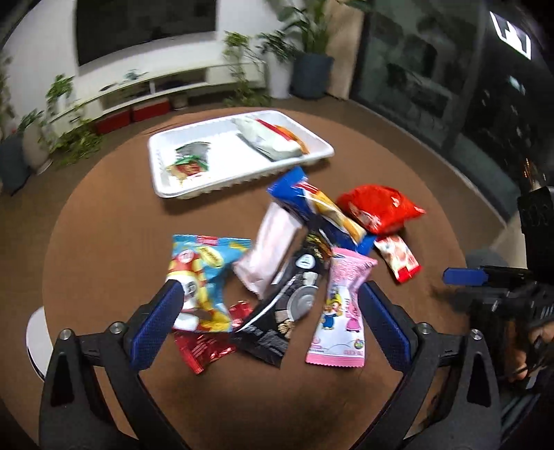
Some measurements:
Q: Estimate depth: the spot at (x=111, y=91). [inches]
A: ~44.9 in
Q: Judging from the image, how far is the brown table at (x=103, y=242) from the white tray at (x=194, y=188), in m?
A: ~0.157 m
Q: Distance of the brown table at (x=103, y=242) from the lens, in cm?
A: ~23.4 cm
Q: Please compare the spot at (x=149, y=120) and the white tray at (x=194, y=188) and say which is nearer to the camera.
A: the white tray at (x=194, y=188)
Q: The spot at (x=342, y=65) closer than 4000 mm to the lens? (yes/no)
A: yes
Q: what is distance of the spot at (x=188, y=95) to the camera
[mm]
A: ~1673 mm
